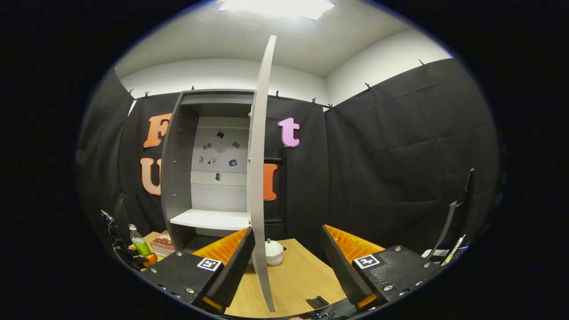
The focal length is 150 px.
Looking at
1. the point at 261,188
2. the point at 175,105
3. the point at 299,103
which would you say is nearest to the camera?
the point at 261,188

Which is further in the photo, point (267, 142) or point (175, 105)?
point (267, 142)

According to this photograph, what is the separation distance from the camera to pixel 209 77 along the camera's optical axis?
144.9cm

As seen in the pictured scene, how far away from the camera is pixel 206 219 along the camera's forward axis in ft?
1.69

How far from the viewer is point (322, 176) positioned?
1.18m

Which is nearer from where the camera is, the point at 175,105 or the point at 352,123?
the point at 175,105

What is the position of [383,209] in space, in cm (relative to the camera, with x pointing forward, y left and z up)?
(65.2, -58.8, -31.1)

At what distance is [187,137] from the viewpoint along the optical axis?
633 mm

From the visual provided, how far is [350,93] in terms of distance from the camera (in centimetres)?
160.2

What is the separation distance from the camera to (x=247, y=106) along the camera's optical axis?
0.69 m

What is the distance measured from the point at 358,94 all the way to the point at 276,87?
1.31 metres

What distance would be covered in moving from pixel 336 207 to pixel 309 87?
2165 mm

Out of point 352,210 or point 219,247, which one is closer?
point 219,247

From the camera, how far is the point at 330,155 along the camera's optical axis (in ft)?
4.12

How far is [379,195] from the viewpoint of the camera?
71.0 cm

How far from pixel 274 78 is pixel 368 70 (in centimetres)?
141.7

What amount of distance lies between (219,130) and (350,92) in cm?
177.4

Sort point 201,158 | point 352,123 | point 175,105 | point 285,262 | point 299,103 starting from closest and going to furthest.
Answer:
1. point 175,105
2. point 285,262
3. point 201,158
4. point 352,123
5. point 299,103

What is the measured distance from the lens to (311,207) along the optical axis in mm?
1091

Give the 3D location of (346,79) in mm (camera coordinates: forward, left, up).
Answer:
(1671, -935, 1443)

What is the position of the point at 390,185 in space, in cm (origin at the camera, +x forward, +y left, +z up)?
(64.8, -61.6, -14.9)

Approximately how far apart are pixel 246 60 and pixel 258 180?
251.4 cm

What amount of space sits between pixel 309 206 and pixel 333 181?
0.32 meters
